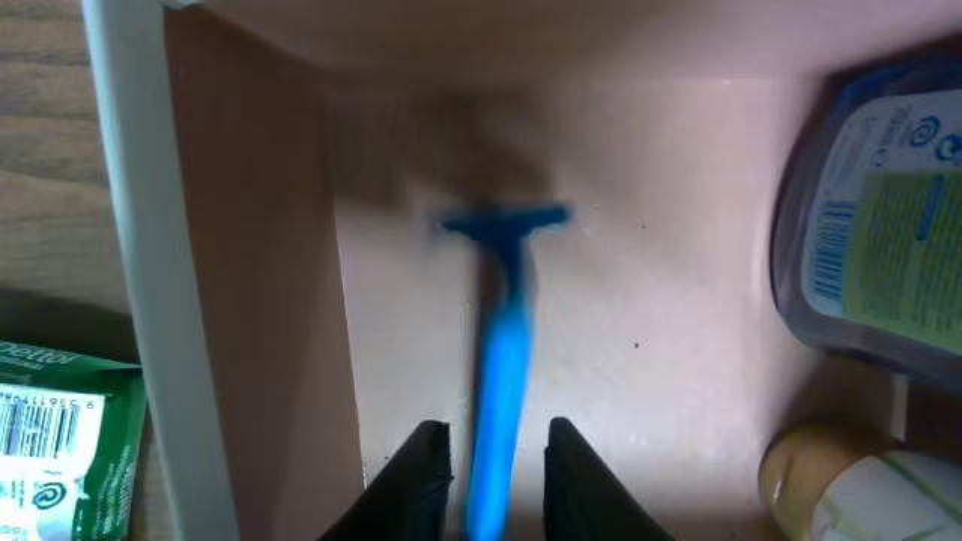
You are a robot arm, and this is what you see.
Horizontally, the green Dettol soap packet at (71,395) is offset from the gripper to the left.
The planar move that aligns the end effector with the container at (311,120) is 4.4 cm to the left and 5.2 cm up.
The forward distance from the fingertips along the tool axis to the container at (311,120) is 5.9 cm.
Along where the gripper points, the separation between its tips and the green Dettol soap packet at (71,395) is 2.5 cm.
